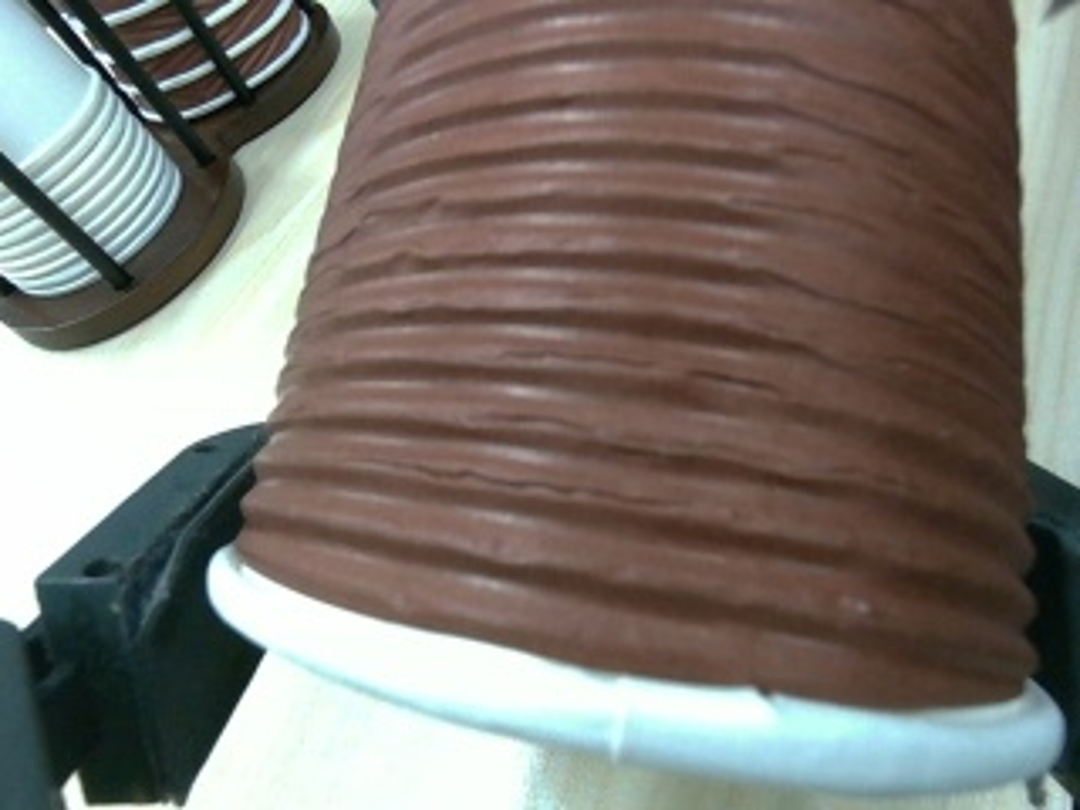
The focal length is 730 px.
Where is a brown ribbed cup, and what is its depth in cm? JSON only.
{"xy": [646, 453], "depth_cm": 4.9}
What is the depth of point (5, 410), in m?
0.259
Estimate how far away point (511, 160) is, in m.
0.055
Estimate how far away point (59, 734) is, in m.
0.061
